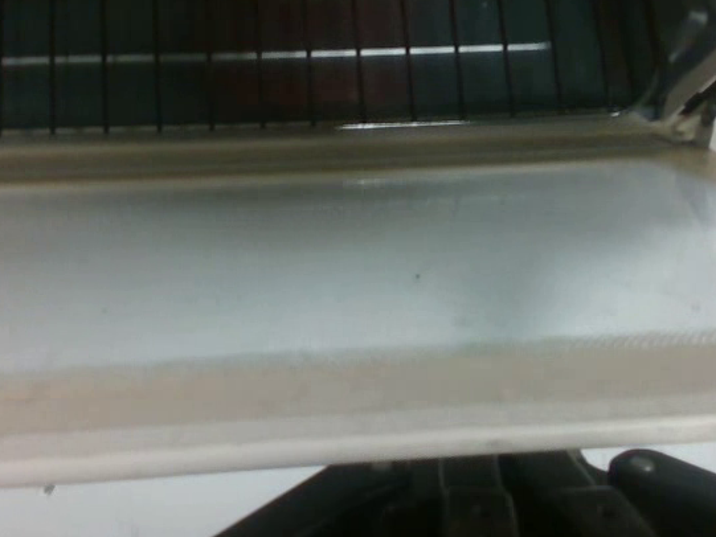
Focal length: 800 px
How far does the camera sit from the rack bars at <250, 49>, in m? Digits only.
0.401

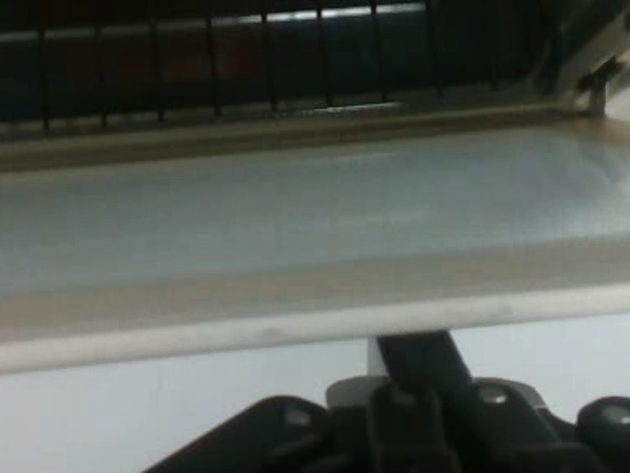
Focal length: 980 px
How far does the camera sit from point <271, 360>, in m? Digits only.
0.441

